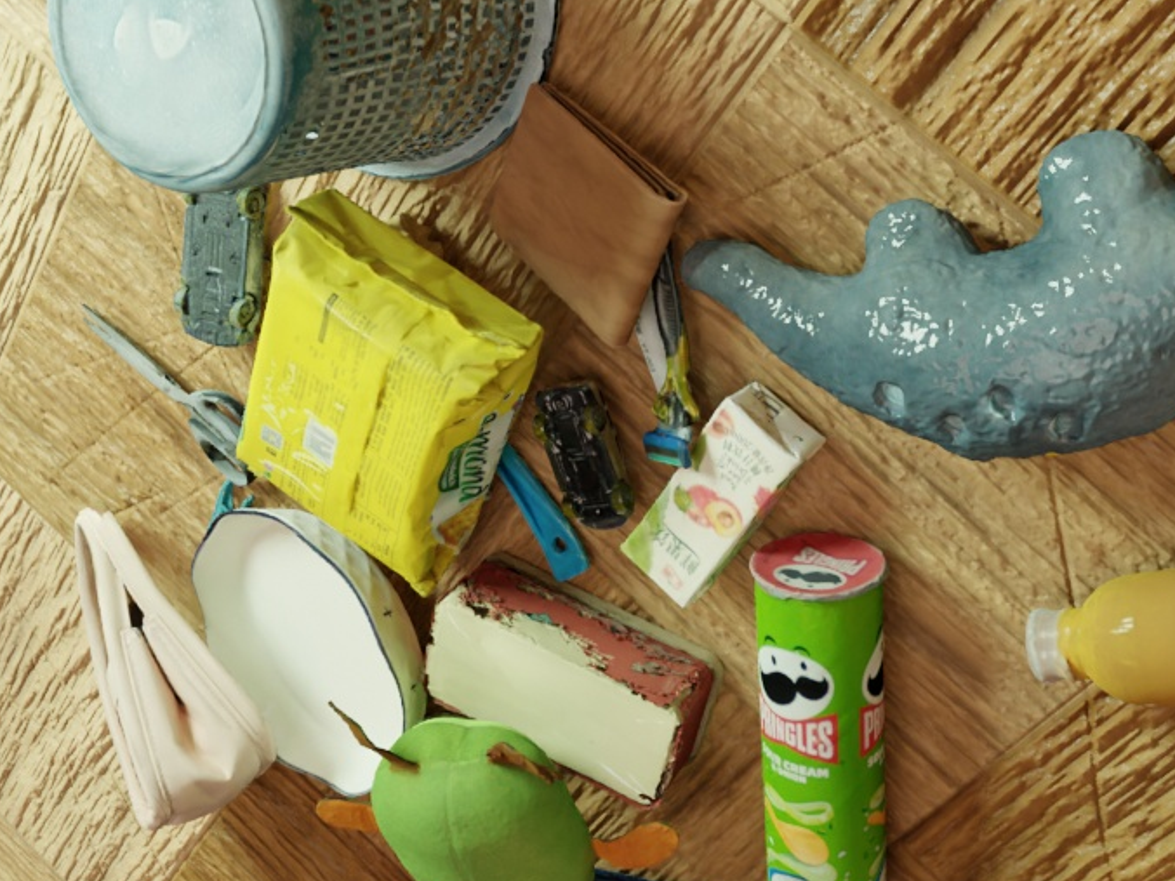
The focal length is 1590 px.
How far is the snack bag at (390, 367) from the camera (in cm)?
91.9
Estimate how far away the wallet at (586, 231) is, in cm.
85.2
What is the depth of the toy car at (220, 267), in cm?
100.6
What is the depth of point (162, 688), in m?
1.081
